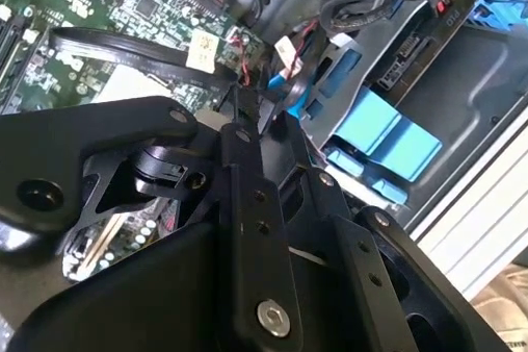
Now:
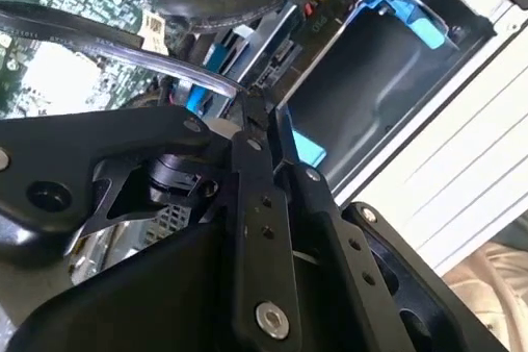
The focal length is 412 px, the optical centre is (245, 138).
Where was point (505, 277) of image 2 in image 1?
[526, 294]
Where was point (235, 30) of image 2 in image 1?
[332, 39]
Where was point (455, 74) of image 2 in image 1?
out of view
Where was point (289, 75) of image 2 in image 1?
[411, 70]
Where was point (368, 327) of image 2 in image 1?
on the gripper
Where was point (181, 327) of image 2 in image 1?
on the gripper
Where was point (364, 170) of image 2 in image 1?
[482, 157]
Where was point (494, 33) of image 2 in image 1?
out of view
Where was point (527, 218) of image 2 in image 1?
out of view
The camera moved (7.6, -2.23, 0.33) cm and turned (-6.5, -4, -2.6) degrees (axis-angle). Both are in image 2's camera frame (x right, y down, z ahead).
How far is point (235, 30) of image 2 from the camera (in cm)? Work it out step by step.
In image 1: (332, 39)
Lens distortion: small
Without the rotation = (332, 39) rotated by (6.5, 4, 2.6) degrees = (372, -9)
Shift in x = 372 - 235 = 137 px
Pixels from centre = 372 - 245 = 127 px
Depth = (focal length × move right - pixels from centre × move ahead) / shift = (412 × 7.6 - 127 × 0.33) / 137 = (3131.2 - 41.91) / 137 = 3089.29 / 137 = 22.5 cm
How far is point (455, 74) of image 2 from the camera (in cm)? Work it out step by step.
In image 1: out of view, so can't triangulate
Estimated depth ≈ 16.8 cm
